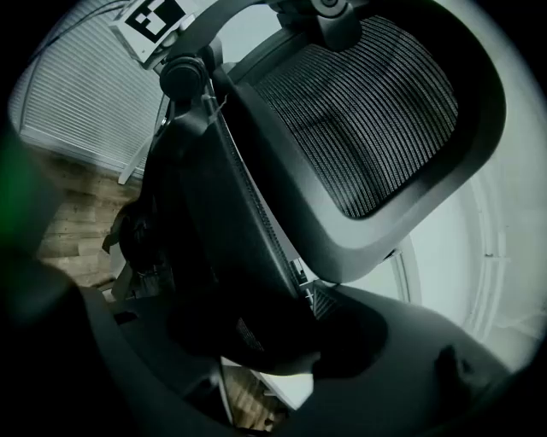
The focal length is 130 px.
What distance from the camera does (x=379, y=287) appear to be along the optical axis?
983 mm

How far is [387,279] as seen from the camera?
970mm

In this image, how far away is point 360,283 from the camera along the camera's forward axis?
3.394 feet

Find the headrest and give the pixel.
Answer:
[376, 111]
